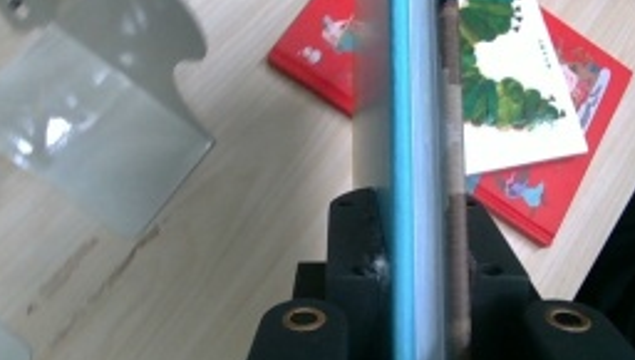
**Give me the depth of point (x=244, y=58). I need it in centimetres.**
Around 39.3cm

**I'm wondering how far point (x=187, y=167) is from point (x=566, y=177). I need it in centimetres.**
Around 27.8cm

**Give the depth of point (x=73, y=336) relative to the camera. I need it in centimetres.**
Around 33.0cm

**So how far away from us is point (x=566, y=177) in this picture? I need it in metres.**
Around 0.398m

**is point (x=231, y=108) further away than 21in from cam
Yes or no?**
No

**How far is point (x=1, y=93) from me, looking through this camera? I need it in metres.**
Around 0.360m

